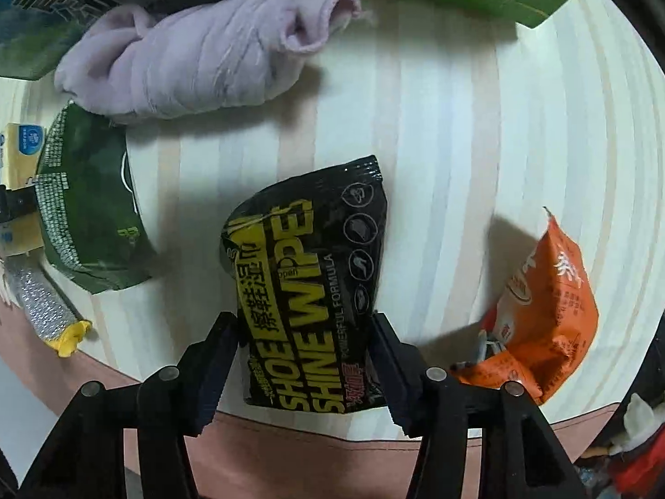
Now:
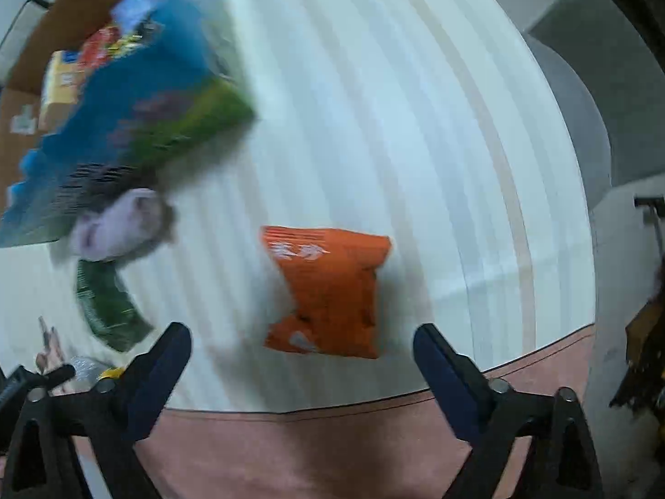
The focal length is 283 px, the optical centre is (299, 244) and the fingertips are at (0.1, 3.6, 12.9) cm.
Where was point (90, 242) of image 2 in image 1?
[109, 73]
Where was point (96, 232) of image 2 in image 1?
[129, 57]
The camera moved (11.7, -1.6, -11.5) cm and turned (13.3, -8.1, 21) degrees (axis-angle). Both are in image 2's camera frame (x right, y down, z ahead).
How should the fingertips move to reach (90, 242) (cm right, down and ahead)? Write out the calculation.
Match in image 1: (109, 73)
Lens distortion: too large to triangulate
Estimated depth ≈ 21.0 cm
Right of the camera ≈ -19.4 cm
Down from the camera ≈ -0.1 cm
From the fingertips = (right, down, depth) − fingertips = (-19.4, -0.1, 21.0) − (0.1, 3.6, 12.9) = (-19.5, -3.7, 8.1) cm
Is that point where the fingertips would close? no
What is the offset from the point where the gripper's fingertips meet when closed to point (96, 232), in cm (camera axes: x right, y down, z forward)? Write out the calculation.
Match in image 1: (129, 57)
Lens distortion: too large to triangulate
Estimated depth ≈ 20.7 cm
Right of the camera ≈ -18.3 cm
Down from the camera ≈ -1.0 cm
From the fingertips = (right, down, depth) − fingertips = (-18.3, -1.0, 20.7) − (0.1, 3.6, 12.9) = (-18.4, -4.6, 7.8) cm
Is that point where the fingertips would close? no
